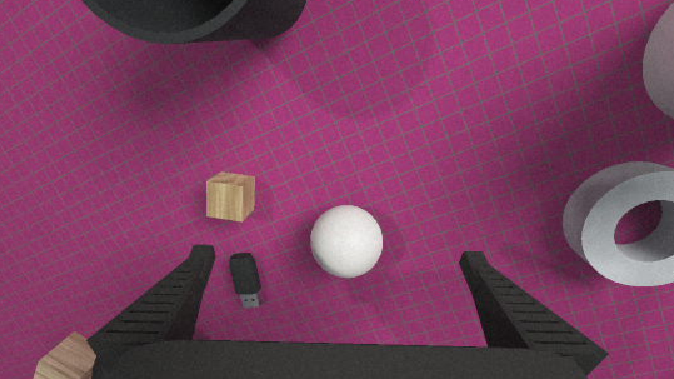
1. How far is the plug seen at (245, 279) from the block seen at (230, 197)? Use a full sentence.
The direct distance between the plug seen at (245, 279) and the block seen at (230, 197) works out to 6.1 cm.
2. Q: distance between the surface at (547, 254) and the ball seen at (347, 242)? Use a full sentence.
In the real scene, the surface at (547, 254) and the ball seen at (347, 242) are separated by 11.7 cm, point to point.
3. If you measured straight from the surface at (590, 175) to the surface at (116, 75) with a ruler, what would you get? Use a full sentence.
The real-world distance between the surface at (590, 175) and the surface at (116, 75) is approximately 27.1 cm.
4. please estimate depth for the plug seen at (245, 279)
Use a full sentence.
The depth of the plug seen at (245, 279) is 22.0 cm.
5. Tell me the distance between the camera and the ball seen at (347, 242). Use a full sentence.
The z-distance from the camera to the ball seen at (347, 242) is 17.4 cm.
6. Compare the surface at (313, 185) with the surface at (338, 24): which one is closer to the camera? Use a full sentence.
Between the surface at (338, 24) and the surface at (313, 185), the nearer to the camera turns out to be the surface at (338, 24).
